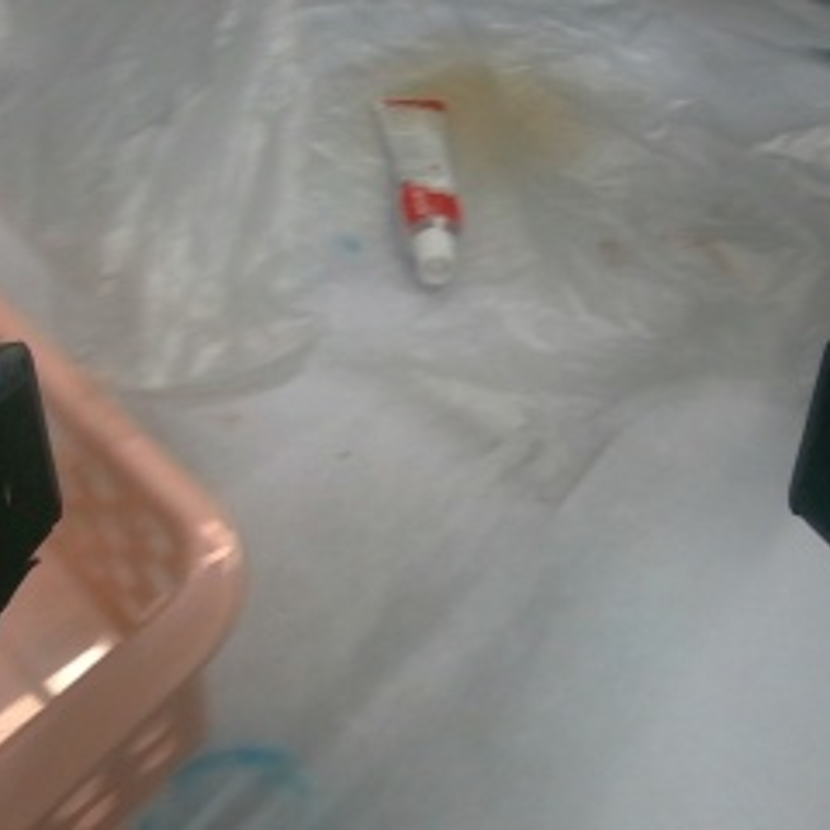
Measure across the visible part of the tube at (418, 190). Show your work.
True size ~ 2.2 cm
Edge pixels: (398, 194), (453, 185)
Size in the image = sqrt((453 - 398)**2 + (194 - 185)**2) = 56 px
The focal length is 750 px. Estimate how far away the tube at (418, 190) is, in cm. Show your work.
Depth = focal length * true size / size in the image = 750 * 2.2 / 56 = 29.5 cm
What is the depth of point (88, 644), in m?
0.178
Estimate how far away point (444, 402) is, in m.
0.240
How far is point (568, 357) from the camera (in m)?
0.260
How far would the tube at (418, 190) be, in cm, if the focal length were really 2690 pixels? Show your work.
Depth = focal length * true size / size in the image = 2690 * 2.2 / 56 = 105.7 cm
